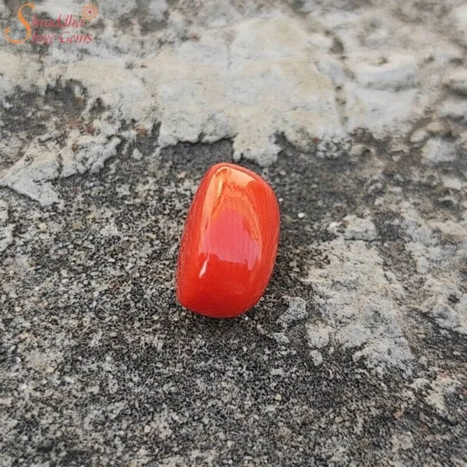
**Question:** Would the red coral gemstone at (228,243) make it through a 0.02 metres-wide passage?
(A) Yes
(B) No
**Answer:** A

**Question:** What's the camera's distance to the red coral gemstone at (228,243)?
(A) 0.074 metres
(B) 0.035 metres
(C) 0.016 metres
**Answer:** A

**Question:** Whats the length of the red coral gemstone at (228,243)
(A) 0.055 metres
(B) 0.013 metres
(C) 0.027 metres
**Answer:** B

